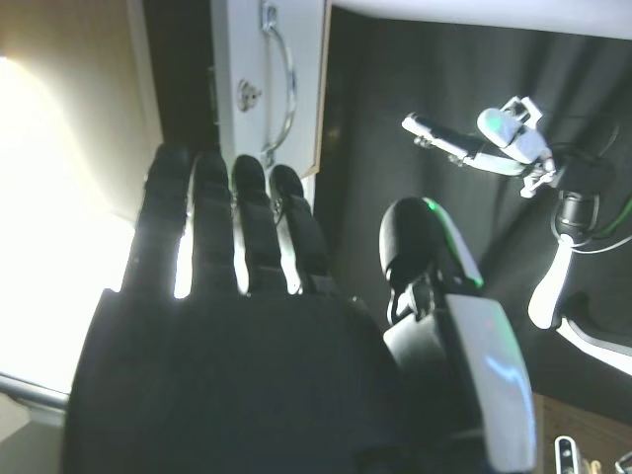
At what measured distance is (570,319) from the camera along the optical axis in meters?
0.569

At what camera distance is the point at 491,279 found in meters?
1.016

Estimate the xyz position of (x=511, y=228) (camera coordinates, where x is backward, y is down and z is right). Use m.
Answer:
(-0.934, -0.080, 0.585)

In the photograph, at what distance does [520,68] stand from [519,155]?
573mm

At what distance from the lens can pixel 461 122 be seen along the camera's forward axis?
90.9 centimetres

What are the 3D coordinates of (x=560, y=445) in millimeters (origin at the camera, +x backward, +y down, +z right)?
(-363, 234, 298)

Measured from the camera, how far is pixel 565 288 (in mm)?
576

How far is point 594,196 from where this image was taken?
0.499 m

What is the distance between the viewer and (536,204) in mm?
883

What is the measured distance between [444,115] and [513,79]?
7.72 inches

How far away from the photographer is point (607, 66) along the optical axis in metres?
0.726

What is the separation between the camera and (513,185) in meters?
0.891

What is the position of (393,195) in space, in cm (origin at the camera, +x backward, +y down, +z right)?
(-105.8, -20.2, 25.6)

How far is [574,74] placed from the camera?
2.511 ft

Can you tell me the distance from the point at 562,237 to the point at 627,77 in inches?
21.10

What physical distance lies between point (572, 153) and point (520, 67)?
51.0 cm
